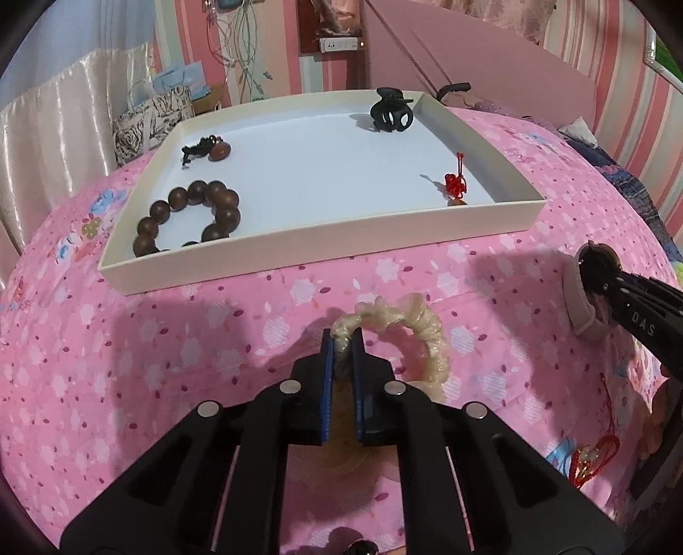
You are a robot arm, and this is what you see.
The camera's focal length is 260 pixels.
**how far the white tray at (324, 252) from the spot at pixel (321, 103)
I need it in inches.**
About 9.5 inches

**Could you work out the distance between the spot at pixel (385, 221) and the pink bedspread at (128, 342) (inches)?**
About 7.2 inches

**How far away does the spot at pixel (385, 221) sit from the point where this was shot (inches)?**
About 5.7 inches

